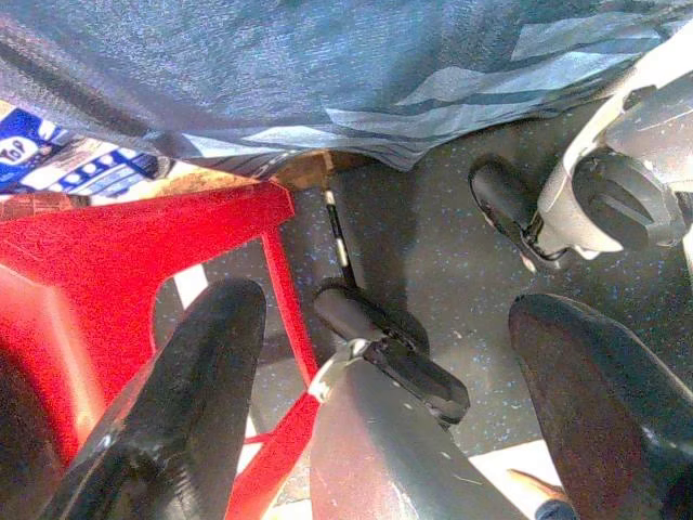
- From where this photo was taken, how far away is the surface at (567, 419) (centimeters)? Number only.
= 8.0
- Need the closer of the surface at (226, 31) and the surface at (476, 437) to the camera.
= surface at (226, 31)
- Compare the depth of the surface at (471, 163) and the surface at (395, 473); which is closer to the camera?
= surface at (395, 473)
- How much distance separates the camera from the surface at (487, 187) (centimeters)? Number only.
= 60.3
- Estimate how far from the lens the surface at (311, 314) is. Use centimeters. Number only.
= 68.3
